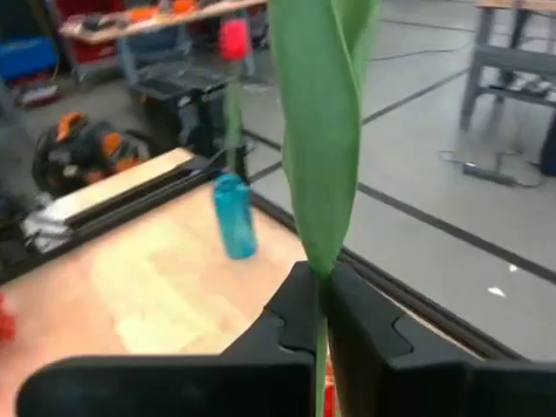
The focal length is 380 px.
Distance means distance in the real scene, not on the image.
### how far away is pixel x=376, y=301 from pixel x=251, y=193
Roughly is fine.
0.7m

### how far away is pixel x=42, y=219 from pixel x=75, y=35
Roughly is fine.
2.8m

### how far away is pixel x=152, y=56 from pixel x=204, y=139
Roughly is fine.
1.9m

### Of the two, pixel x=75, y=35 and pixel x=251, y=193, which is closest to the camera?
Pixel x=251, y=193

